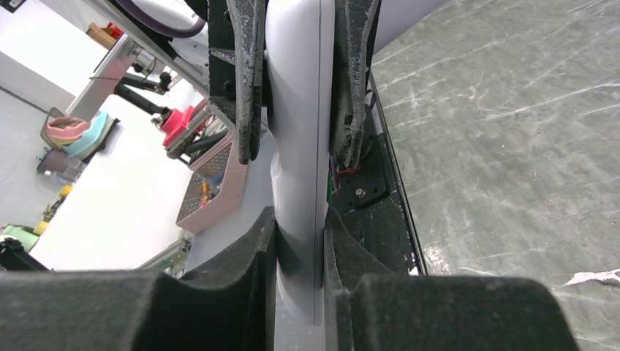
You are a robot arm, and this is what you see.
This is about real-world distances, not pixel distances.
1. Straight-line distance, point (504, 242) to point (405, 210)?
115mm
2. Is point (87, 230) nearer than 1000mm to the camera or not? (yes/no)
No
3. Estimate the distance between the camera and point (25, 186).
2350mm
